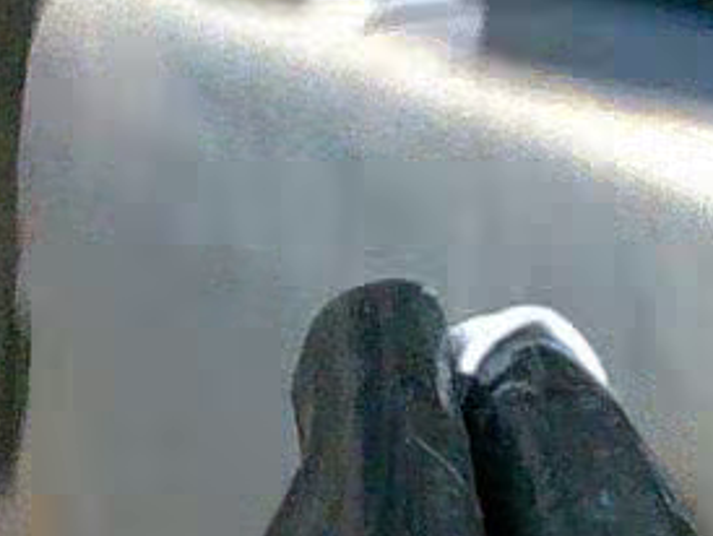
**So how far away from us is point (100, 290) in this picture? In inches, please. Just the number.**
10.9

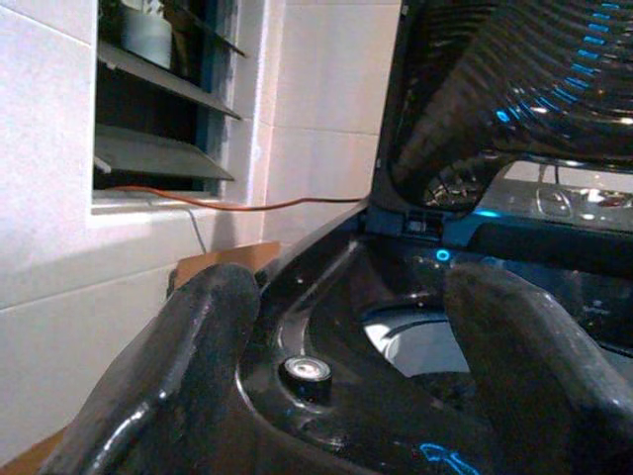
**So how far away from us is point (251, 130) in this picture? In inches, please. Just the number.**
41.0

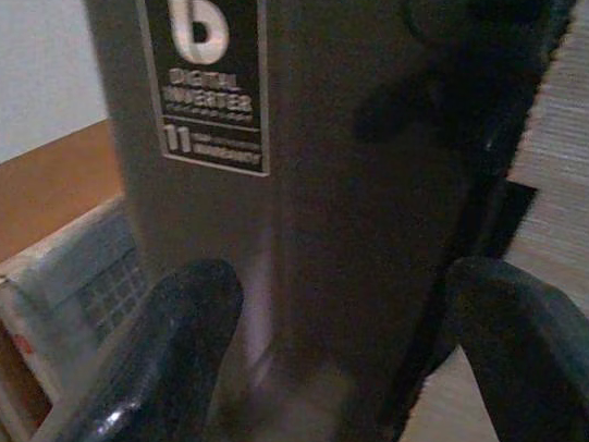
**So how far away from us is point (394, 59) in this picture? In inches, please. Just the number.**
4.7

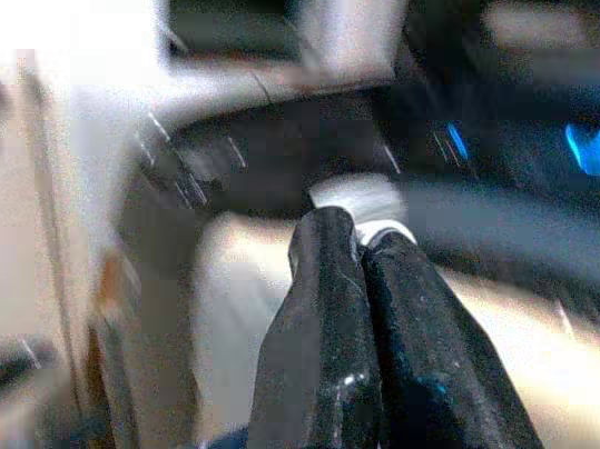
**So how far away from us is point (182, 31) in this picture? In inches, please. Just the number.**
33.2

